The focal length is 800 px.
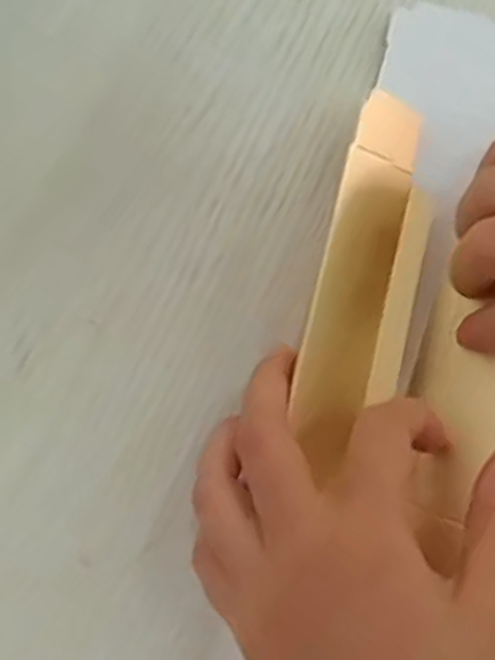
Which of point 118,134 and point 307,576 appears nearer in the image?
point 307,576

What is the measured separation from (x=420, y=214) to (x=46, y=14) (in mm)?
170

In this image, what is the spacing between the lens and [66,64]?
316 mm

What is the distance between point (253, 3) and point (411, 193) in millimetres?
101

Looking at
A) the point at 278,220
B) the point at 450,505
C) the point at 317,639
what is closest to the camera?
the point at 317,639

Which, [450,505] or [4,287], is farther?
[4,287]

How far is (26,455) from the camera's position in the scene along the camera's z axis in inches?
12.15

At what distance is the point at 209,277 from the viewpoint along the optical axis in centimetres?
30.3

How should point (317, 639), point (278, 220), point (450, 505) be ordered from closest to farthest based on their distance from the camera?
point (317, 639)
point (450, 505)
point (278, 220)

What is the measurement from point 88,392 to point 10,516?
0.049 metres

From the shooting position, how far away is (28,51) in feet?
1.048

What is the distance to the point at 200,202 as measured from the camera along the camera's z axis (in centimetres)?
30.6

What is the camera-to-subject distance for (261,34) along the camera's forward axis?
303mm

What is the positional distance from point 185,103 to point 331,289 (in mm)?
98

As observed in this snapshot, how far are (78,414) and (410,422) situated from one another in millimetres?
125

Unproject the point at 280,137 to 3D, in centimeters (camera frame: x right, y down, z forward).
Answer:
(1.3, -7.4, 30.2)

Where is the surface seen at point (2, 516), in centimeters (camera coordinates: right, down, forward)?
(-8.3, 6.3, 30.6)

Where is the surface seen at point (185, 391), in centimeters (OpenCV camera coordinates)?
(-2.1, 2.1, 29.9)

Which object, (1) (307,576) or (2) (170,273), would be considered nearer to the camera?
(1) (307,576)

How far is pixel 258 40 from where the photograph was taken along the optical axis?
0.995 ft

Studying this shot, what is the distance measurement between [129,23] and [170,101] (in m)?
0.035

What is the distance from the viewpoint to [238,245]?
0.302m

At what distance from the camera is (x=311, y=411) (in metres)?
0.262
